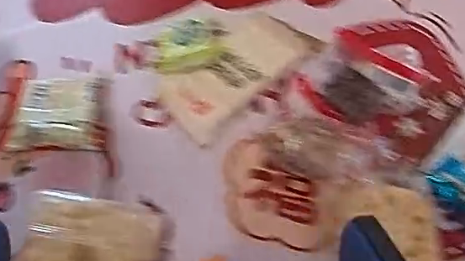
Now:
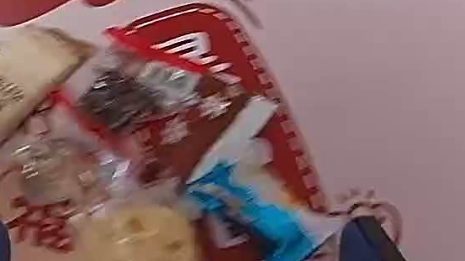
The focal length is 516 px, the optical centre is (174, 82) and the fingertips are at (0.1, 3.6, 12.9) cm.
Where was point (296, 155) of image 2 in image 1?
out of view
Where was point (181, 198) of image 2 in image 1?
[418, 183]
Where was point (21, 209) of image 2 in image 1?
[261, 181]
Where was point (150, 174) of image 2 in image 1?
[388, 161]
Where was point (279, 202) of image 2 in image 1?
out of view
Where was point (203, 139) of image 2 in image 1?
[432, 136]
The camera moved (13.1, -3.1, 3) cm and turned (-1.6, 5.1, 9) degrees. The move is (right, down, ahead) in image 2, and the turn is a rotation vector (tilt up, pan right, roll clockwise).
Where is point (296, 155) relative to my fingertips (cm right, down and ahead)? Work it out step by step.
Match in image 1: out of view, so can't triangulate
Depth ≈ 30.2 cm
Right of the camera ≈ 7.3 cm
Down from the camera ≈ 4.4 cm
Offset = (right, down, depth) - fingertips = (7.3, 4.4, 30.2) - (0.1, 3.6, 12.9) = (7.2, 0.8, 17.3) cm
Between the fingers? no
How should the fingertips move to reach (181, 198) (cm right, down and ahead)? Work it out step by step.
Match in image 1: (418, 183)
Lens distortion: too large to triangulate
Depth ≈ 27.7 cm
Right of the camera = (x - centre x) × depth / focal length = (181 - 174) × 27.7 / 516 = 0.4 cm
Down from the camera = (y - centre y) × depth / focal length = (198 - 82) × 27.7 / 516 = 6.2 cm
Offset = (right, down, depth) - fingertips = (0.4, 6.2, 27.7) - (0.1, 3.6, 12.9) = (0.3, 2.6, 14.8) cm
Between the fingers? no
